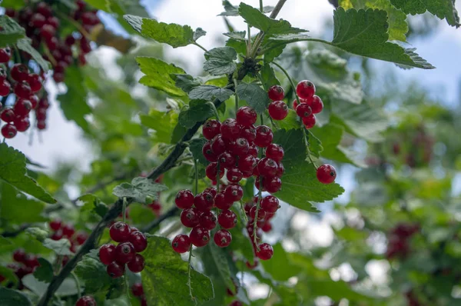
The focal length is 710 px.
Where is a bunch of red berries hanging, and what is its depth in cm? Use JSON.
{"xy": [124, 250], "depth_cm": 34.0}
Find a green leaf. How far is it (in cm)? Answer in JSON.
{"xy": [371, 37], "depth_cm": 35.1}
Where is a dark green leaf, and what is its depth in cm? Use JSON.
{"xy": [253, 96], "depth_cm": 34.4}
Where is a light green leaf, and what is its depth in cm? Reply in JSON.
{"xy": [159, 75], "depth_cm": 38.5}
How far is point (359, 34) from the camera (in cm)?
35.3
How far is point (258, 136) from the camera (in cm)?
34.6
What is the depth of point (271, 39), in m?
0.357
